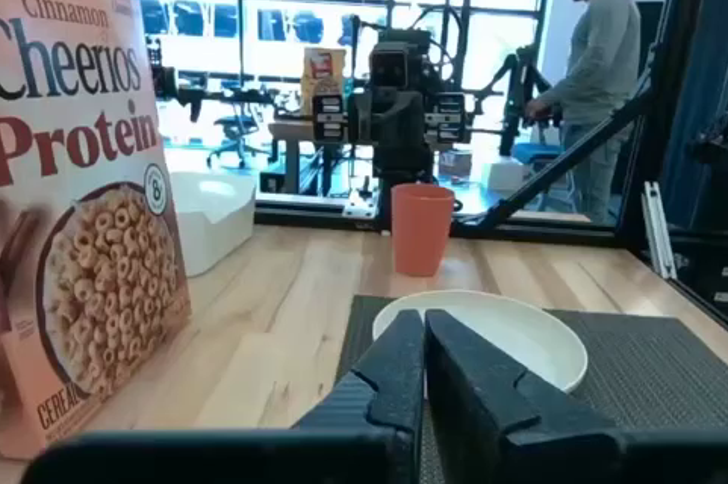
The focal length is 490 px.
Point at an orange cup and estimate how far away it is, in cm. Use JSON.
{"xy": [421, 201], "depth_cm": 56.4}
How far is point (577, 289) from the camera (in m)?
0.60
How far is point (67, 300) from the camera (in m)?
0.30
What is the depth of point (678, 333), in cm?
50.7
